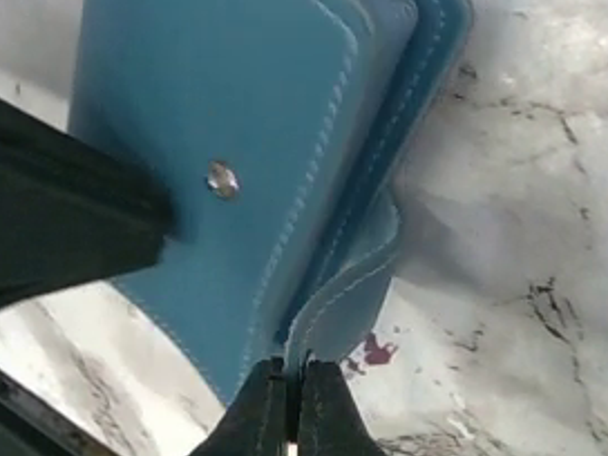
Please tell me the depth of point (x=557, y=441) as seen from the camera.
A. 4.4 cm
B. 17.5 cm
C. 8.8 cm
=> B. 17.5 cm
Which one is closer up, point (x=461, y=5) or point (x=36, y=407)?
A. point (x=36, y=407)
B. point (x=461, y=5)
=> B. point (x=461, y=5)
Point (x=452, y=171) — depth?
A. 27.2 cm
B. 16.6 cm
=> B. 16.6 cm
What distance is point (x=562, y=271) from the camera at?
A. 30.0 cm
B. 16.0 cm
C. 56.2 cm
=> B. 16.0 cm
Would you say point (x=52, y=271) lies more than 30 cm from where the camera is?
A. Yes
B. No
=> B. No
